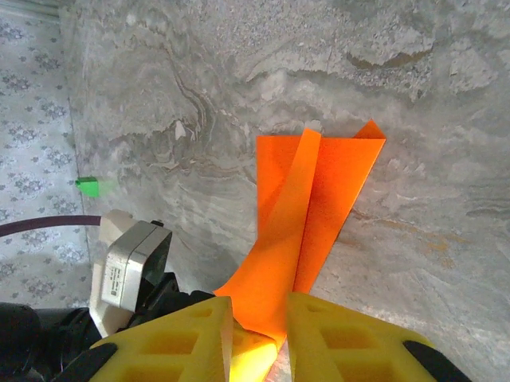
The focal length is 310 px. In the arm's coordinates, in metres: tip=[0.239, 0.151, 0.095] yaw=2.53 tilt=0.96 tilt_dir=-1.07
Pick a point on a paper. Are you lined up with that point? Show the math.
Paper: at (307, 215)
Going straight down, the gripper lands at: (396, 257)
Error right in the image: about -0.048 m
Error up in the image: about 0.016 m
Image right, in the arm's axes = (cos(yaw), sin(yaw)) = (cos(2.53), sin(2.53)) = (-0.819, 0.574)
Image up, in the arm's axes = (-sin(yaw), cos(yaw)) = (-0.574, -0.819)
Move = error right * image right + error up * image up = -0.048 * (-0.819, 0.574) + 0.016 * (-0.574, -0.819) = (0.030, -0.041) m
Goal = tip + move = (0.239, 0.151) + (0.030, -0.041) = (0.269, 0.110) m
Length of the move = sqrt(0.030^2 + (-0.041)^2) = 0.051 m
Lined up (within 0.02 m)? 0.051 >= 0.02, so no
